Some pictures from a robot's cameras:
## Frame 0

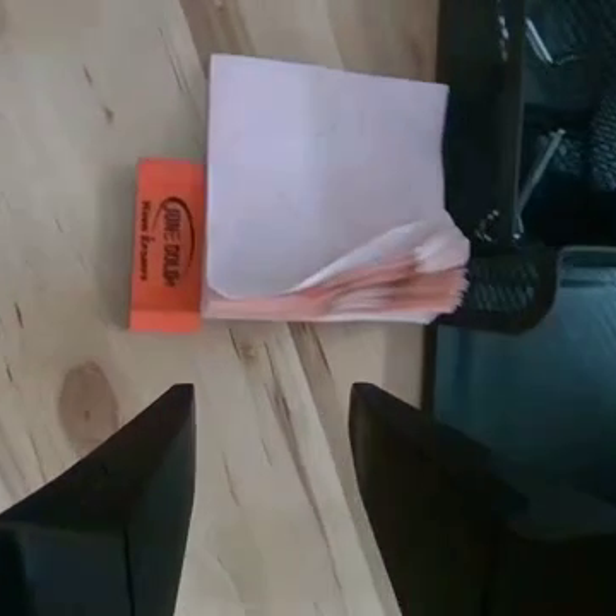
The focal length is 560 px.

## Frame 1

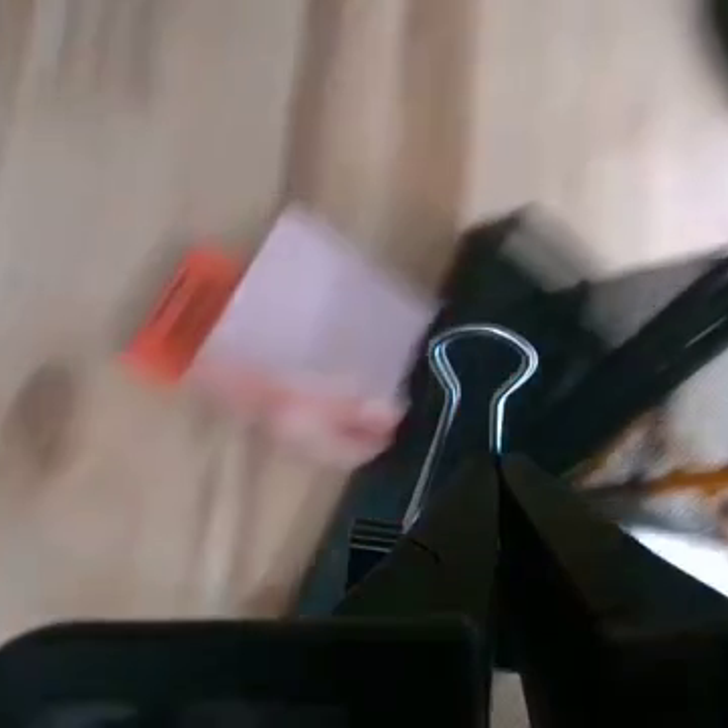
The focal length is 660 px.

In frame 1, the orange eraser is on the left.
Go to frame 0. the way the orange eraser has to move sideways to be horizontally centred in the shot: right.
